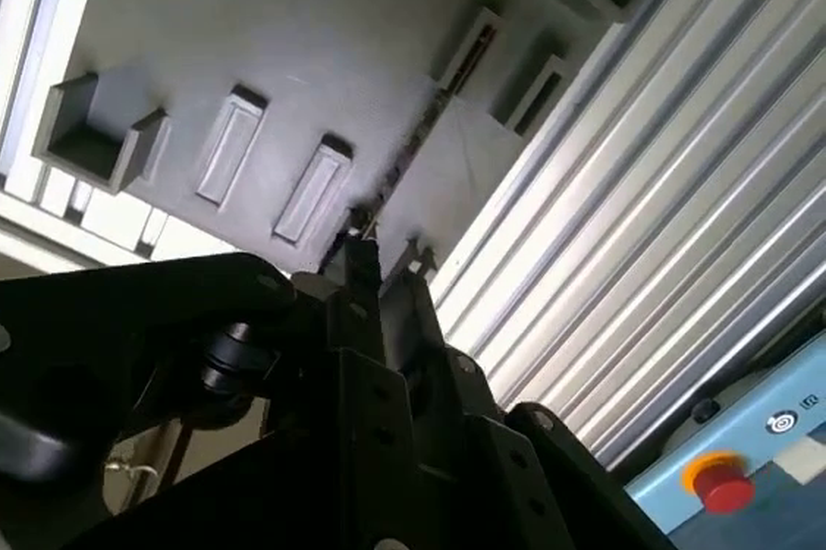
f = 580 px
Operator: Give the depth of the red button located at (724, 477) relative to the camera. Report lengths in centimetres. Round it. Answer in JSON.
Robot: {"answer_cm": 33}
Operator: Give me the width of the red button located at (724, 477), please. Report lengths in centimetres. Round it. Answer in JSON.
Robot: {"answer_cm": 3}
